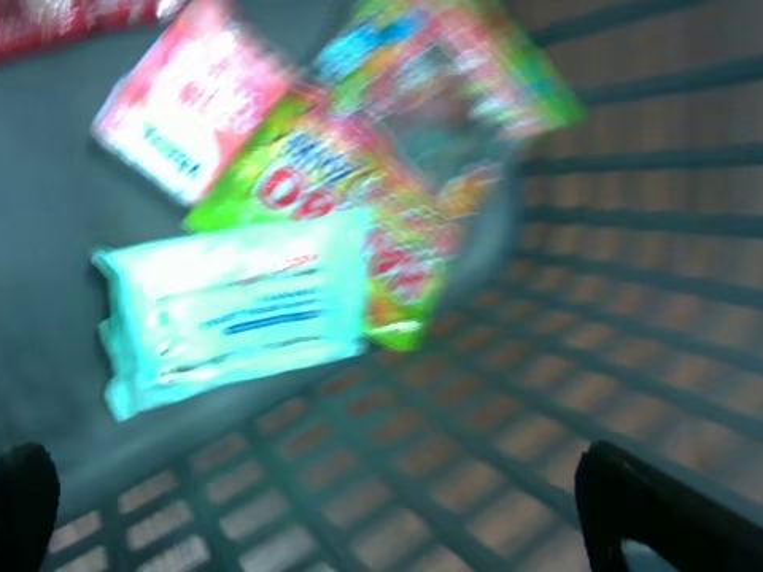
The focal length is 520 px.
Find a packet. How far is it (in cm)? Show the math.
Pixel: (237, 301)
Edge pixels: (102, 337), (364, 292)
Size in the image = √((364 − 102)² + (337 − 292)²) = 266 px
True size ≈ 12.7 cm
Depth = focal length × true size / size in the image = 520 × 12.7 / 266 = 24.8 cm
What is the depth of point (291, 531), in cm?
19.8
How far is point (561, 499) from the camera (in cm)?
18.1
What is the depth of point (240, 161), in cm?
23.6
